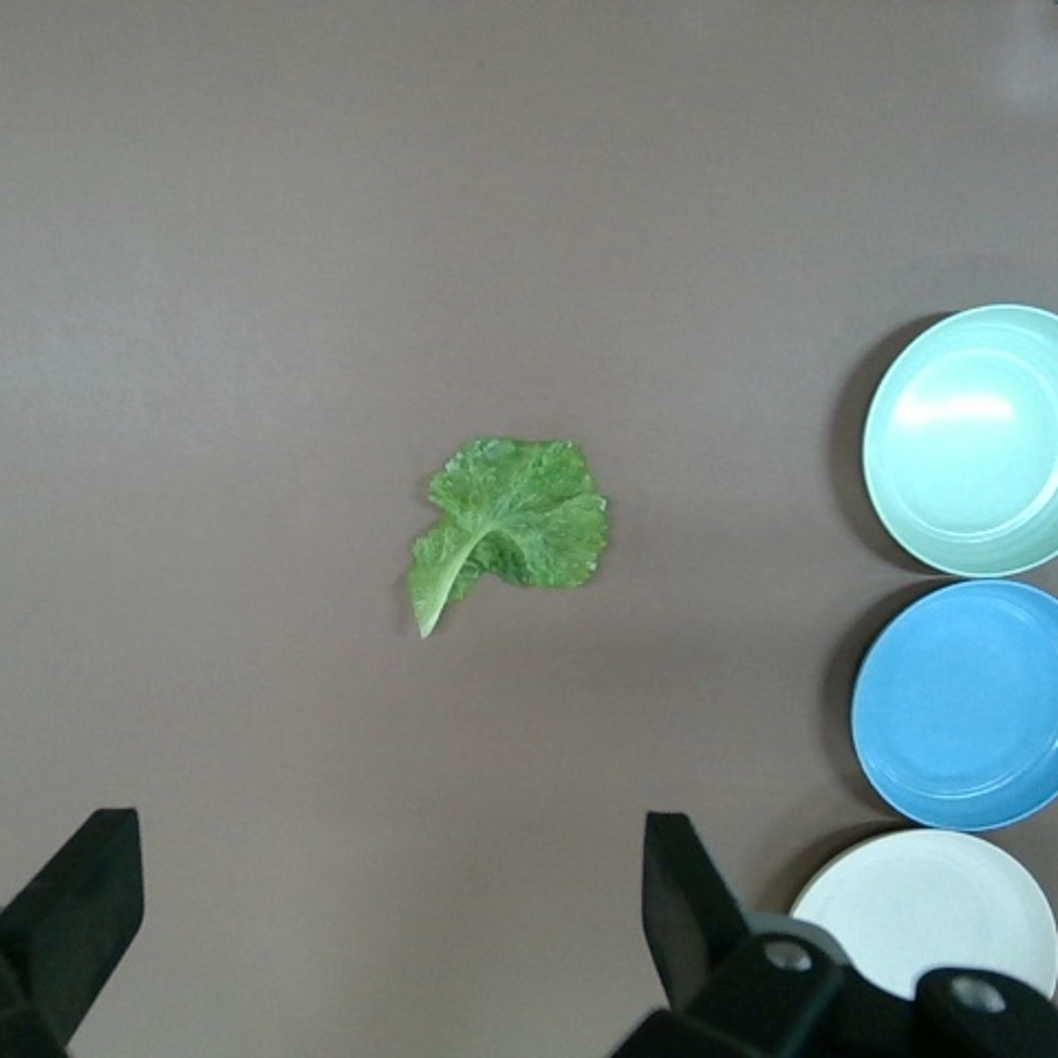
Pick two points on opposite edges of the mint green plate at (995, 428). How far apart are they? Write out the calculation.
Real size ≈ 19.9 cm
Edge pixels: (995, 305), (995, 576)
Apparent size = 576 - 305 = 271 px
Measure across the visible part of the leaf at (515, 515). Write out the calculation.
Real size ≈ 14.1 cm
Edge pixels: (413, 550), (595, 489)
Apparent size = √((595 - 413)² + (550 - 489)²) = 192 px
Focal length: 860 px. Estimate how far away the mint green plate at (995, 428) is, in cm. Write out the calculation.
Distance from the camera = focal length × real size / apparent size = 860 × 19.9 / 271 = 63.2 cm
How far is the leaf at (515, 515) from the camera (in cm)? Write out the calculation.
Distance from the camera = focal length × real size / apparent size = 860 × 14.1 / 192 = 63.2 cm
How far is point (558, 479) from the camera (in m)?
0.625
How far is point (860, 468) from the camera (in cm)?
64.5
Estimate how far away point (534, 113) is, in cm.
60.1
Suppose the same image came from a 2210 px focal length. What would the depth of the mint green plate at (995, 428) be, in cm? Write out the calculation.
Distance from the camera = focal length × real size / apparent size = 2210 × 19.9 / 271 = 162.3 cm
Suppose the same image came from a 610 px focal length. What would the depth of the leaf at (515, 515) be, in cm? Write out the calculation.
Distance from the camera = focal length × real size / apparent size = 610 × 14.1 / 192 = 44.8 cm
